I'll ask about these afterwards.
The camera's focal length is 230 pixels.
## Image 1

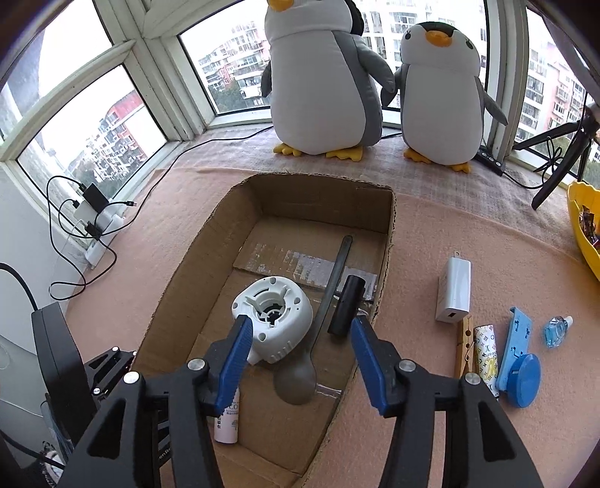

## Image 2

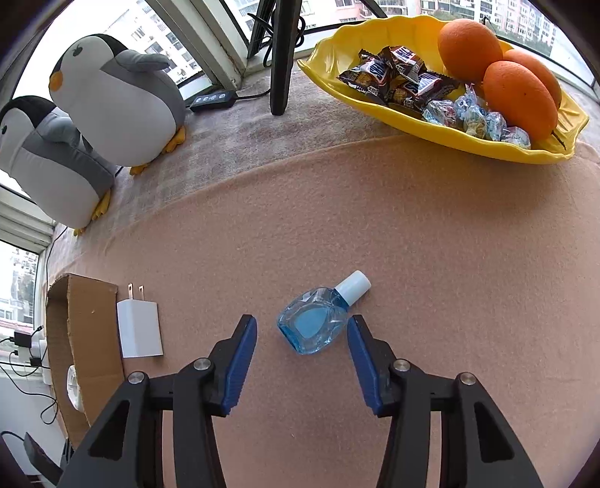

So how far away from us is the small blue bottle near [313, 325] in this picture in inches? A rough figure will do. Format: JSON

{"value_in": 5}

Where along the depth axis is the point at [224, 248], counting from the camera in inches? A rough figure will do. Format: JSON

{"value_in": 7}

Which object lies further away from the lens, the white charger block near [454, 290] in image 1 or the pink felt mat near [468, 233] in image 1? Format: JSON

{"value": "pink felt mat"}

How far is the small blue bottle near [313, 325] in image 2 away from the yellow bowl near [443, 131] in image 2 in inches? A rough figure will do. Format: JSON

{"value_in": 5}

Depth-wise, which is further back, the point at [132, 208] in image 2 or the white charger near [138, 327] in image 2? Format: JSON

{"value": "point at [132, 208] in image 2"}

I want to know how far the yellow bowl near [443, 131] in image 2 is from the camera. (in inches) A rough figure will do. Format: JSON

{"value_in": 3}

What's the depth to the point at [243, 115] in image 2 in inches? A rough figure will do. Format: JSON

{"value_in": 8}

